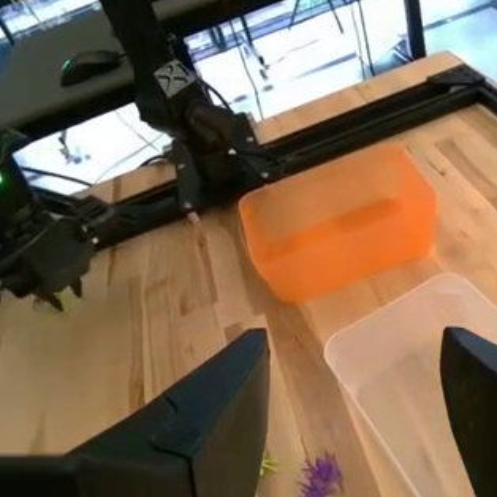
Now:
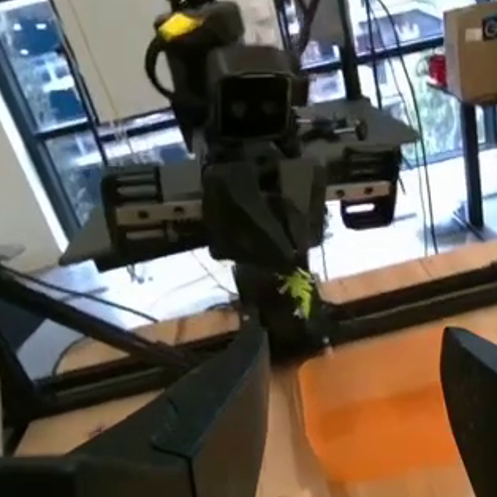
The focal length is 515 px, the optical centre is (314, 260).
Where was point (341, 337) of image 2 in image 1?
[280, 172]
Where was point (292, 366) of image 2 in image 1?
[231, 205]
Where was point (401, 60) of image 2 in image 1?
out of view
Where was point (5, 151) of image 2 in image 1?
out of view
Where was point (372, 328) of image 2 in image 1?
[311, 158]
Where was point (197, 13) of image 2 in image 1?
out of view
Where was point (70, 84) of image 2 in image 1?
out of view
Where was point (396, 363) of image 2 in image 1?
[336, 186]
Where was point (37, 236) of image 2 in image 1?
out of view
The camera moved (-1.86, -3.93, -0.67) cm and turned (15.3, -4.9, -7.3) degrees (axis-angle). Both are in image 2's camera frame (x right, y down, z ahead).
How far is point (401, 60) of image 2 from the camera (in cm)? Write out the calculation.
Same point in image 1: out of view, so can't triangulate
Depth by eye ≈ 332.9 cm
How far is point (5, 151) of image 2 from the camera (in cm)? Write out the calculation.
Same point in image 1: out of view, so can't triangulate
Depth by eye ≈ 318.1 cm
